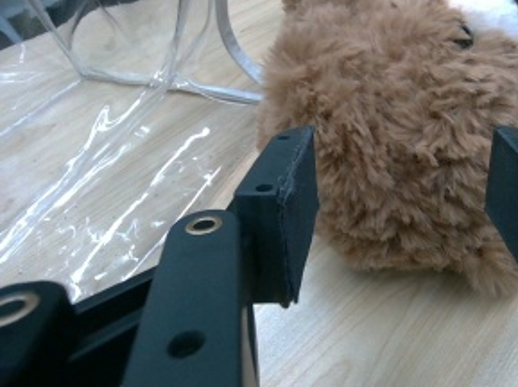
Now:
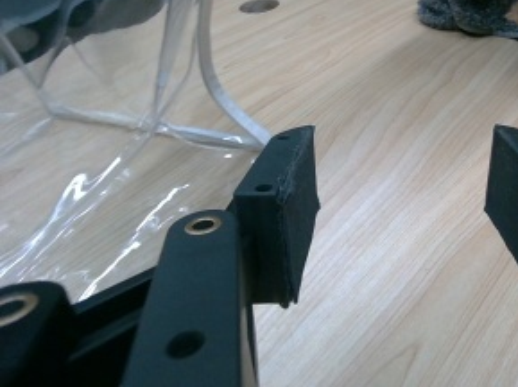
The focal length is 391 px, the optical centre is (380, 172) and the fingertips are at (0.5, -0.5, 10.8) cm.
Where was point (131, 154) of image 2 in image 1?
[154, 111]
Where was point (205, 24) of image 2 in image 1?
out of view
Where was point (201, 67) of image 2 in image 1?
[220, 30]
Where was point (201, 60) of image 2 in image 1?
[220, 24]
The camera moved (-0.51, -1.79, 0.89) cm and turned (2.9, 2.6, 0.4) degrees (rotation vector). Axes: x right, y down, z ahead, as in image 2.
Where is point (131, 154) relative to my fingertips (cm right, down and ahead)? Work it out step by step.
Same point in image 1: (154, 111)
Lens distortion: small
With the camera's turn undone = (154, 111) rotated by (-2.9, -2.6, -0.4) degrees = (131, 131)
Disparity in y = 131 - 154 = -23 px
Pixels from centre = 131 - 172 = -41 px
Depth = (focal length * move down - pixels from centre * move ahead) / disparity = (391 * (-1.79) - (-41) * 0.89) / (-23) = (-699.89 - (-36.49)) / (-23) = -663.4 / (-23) = 28.8 cm
Right of the camera ~ -18.5 cm
Down from the camera ~ -1.3 cm
Offset = (right, down, depth) - fingertips = (-18.5, -1.3, 28.8) - (0.5, -0.5, 10.8) = (-19.0, -0.8, 18.0) cm
Between the fingers? no
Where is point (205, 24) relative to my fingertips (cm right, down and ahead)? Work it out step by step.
Same point in image 1: out of view, so can't triangulate
Depth ~ 22.6 cm
Right of the camera ~ -10.2 cm
Down from the camera ~ -8.7 cm
Offset = (right, down, depth) - fingertips = (-10.2, -8.7, 22.6) - (0.5, -0.5, 10.8) = (-10.7, -8.2, 11.8) cm
Between the fingers? no
